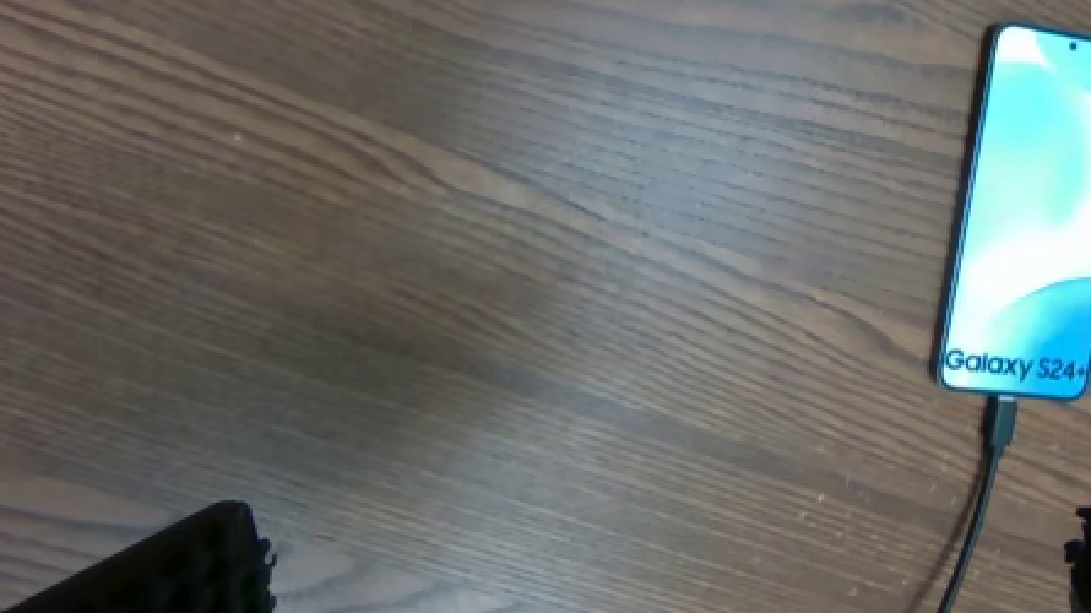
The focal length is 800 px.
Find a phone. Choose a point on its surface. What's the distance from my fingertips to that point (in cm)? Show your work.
Where the fingertips would meet: pixel (641, 551), depth ≈ 9.5 cm
Phone: pixel (1043, 214), depth ≈ 34.2 cm
Ahead = object depth - fingertip depth = 34.2 - 9.5 = 24.7 cm
Right of the fingertips ≈ 17.1 cm
Down from the fingertips ≈ -5.7 cm
Distance = sqrt(ahead^2 + right^2 + down^2) = sqrt(24.7^2 + 17.1^2 + (-5.7)^2) = 30.6 cm
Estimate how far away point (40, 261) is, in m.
0.276
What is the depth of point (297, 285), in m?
0.294
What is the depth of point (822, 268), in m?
0.333
